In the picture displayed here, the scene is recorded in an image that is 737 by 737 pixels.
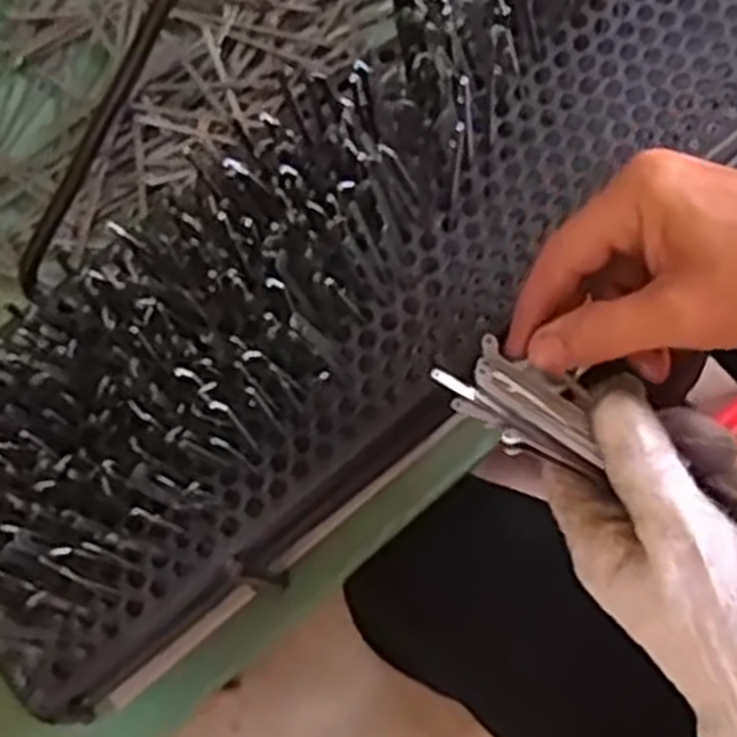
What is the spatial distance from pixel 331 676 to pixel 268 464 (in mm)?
706

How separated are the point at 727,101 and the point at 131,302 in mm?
260

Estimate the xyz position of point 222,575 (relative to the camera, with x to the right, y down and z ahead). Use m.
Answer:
(-0.056, 0.081, 0.402)

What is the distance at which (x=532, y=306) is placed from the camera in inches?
14.19

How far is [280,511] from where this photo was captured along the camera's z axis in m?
0.400

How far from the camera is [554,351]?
35.9cm

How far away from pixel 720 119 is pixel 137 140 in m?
0.304

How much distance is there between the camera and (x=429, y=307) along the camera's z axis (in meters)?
0.416

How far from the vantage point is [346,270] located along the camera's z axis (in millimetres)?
427

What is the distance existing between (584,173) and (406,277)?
0.088m

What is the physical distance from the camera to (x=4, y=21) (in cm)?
59.2

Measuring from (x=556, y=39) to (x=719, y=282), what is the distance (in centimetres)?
17.7

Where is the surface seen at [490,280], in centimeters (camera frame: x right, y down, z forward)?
(5.1, -3.7, 41.0)

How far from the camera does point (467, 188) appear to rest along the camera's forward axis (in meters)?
0.429

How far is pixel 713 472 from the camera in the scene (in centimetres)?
35.0

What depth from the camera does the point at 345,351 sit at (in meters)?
0.419

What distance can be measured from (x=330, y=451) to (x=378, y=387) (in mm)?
33

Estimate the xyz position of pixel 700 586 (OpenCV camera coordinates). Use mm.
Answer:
(113, 73, 329)
